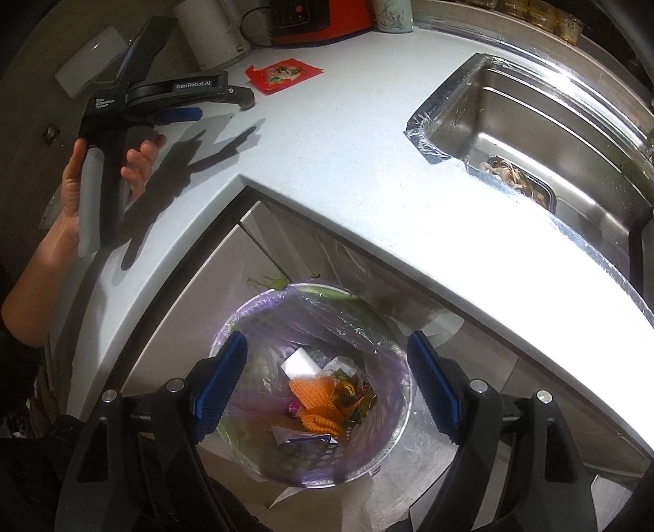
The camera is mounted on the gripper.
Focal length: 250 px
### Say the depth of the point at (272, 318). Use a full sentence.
The camera sees the point at (272, 318) at a depth of 13.8 in.

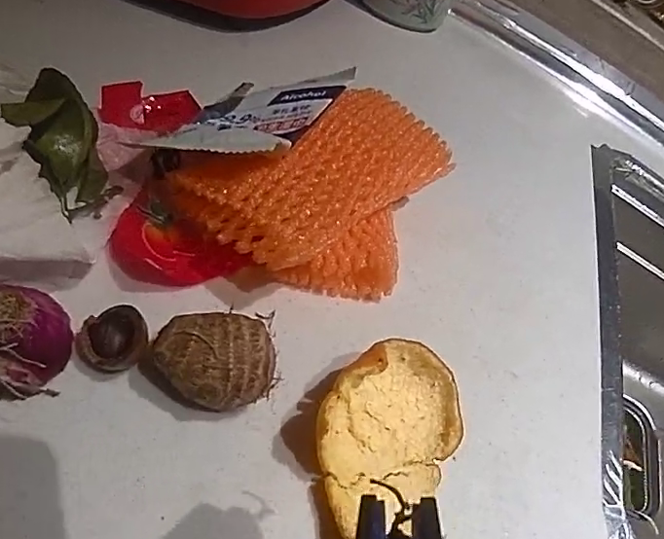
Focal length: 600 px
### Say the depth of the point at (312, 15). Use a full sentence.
The camera sees the point at (312, 15) at a depth of 17.7 in.

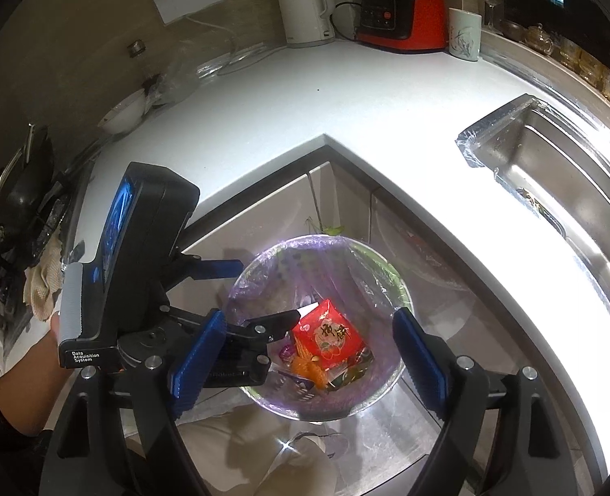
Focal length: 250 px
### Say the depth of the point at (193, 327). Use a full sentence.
The camera sees the point at (193, 327) at a depth of 5.3 in.

